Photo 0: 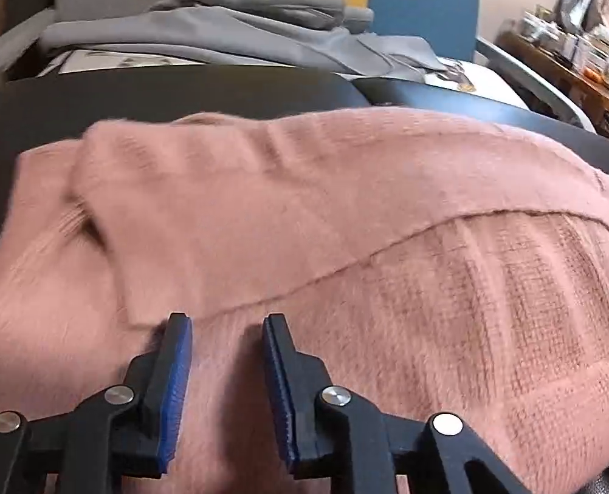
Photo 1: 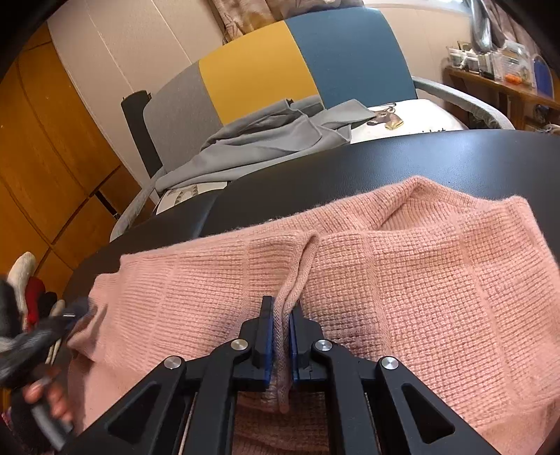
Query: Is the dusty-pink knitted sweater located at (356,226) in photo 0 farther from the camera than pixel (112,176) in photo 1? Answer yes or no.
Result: No
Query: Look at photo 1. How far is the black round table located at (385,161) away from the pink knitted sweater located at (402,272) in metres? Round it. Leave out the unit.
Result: 0.17
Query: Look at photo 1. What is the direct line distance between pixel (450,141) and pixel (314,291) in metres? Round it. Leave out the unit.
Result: 0.28
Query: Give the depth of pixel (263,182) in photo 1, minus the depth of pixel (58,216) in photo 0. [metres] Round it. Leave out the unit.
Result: 0.16
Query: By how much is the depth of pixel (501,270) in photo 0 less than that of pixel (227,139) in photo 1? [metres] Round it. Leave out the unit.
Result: 0.50
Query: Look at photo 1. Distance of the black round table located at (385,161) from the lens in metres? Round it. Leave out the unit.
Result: 0.22
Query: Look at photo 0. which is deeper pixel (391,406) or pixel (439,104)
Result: pixel (439,104)
